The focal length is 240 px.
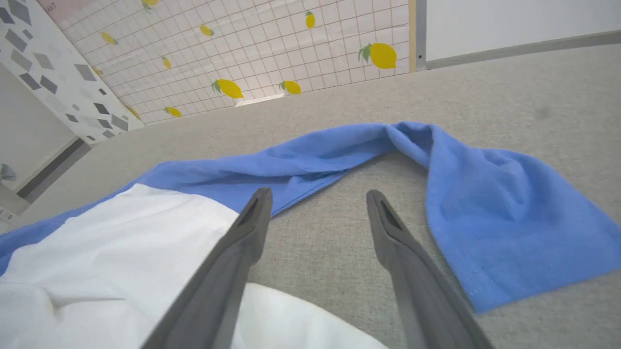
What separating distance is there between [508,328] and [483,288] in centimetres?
2.0

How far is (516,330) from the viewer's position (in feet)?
0.367

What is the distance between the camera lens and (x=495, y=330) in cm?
11.4

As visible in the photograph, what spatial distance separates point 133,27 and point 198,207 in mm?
945

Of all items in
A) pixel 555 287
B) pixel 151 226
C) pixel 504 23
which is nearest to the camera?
pixel 555 287

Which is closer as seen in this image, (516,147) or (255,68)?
(516,147)

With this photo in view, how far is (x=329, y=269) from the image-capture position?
15.4 cm

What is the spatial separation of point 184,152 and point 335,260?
10.60 inches

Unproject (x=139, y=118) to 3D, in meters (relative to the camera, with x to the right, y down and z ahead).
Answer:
(-0.816, -0.263, 1.127)

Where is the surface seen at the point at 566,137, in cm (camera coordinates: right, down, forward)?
(19.7, -2.8, 17.7)

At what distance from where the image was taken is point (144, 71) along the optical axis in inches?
36.70

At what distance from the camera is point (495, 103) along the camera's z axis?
226mm

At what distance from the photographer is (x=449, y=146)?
170 millimetres

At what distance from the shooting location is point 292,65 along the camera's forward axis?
2.707 ft

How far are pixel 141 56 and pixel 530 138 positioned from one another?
115.3 centimetres

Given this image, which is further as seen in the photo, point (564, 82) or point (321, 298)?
point (564, 82)

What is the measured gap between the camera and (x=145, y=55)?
2.893ft

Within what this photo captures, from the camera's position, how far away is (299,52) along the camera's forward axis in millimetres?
789

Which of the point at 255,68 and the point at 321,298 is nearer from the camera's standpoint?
the point at 321,298

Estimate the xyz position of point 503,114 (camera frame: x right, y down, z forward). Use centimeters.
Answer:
(17.3, -5.3, 21.2)

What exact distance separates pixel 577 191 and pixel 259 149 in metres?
0.262

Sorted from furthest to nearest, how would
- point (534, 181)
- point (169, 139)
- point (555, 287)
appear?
point (169, 139) > point (534, 181) > point (555, 287)

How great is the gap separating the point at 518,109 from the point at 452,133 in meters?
0.067
